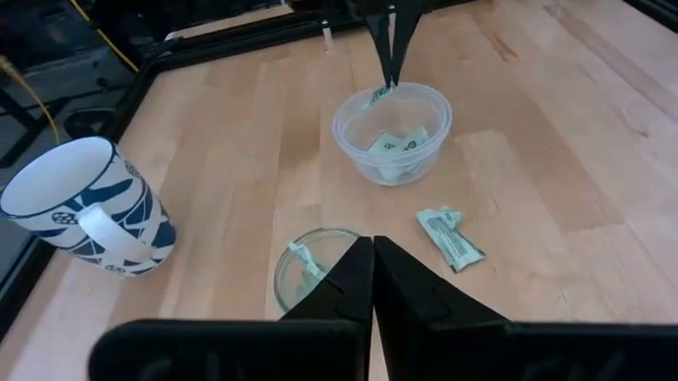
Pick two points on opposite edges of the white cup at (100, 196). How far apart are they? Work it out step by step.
Actual span ~ 7.9 cm
Endpoints: (69, 251), (123, 158)
Span in the image = sqrt((123 - 69)**2 + (251 - 158)**2) = 108 px
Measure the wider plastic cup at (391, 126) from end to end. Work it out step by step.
Actual span ~ 10.0 cm
Endpoints: (366, 177), (412, 84)
Span in the image = sqrt((412 - 366)**2 + (177 - 84)**2) = 104 px
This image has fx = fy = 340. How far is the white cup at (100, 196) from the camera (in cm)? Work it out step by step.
Depth = focal length * actual span / span in the image = 340 * 7.9 / 108 = 24.9 cm
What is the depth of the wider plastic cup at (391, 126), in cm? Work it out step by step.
Depth = focal length * actual span / span in the image = 340 * 10.0 / 104 = 32.7 cm
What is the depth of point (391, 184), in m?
0.32
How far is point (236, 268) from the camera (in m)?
0.29
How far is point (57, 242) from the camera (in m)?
0.25
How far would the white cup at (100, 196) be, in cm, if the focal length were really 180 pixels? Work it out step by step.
Depth = focal length * actual span / span in the image = 180 * 7.9 / 108 = 13.2 cm
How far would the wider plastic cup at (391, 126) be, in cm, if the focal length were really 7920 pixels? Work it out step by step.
Depth = focal length * actual span / span in the image = 7920 * 10.0 / 104 = 761.5 cm
